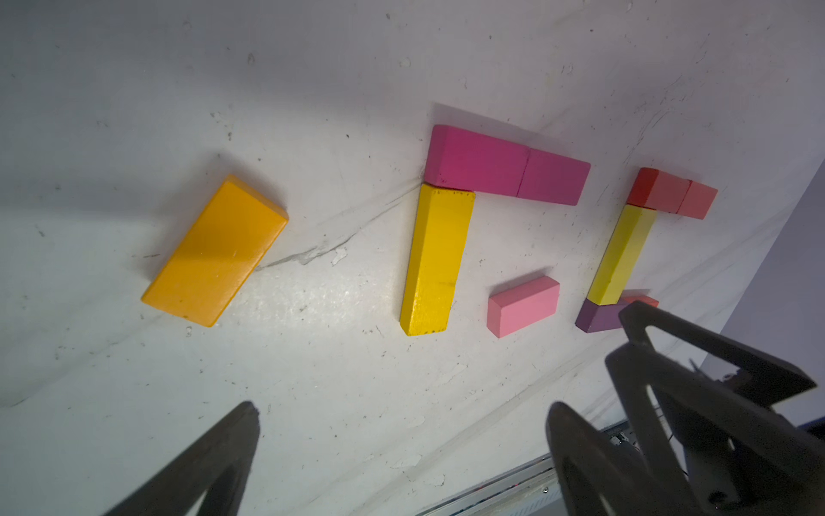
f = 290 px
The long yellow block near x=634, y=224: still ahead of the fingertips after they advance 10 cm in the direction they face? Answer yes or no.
yes
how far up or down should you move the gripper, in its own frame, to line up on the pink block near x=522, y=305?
4.7 cm down
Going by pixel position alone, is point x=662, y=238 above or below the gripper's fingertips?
above
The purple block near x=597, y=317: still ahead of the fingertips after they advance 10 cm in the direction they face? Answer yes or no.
yes
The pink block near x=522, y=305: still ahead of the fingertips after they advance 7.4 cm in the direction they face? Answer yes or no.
yes
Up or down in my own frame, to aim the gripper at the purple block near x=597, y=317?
down
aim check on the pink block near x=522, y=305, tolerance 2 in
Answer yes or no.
no
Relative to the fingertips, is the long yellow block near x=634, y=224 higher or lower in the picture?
higher
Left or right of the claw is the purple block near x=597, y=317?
right
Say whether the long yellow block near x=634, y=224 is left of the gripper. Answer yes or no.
no
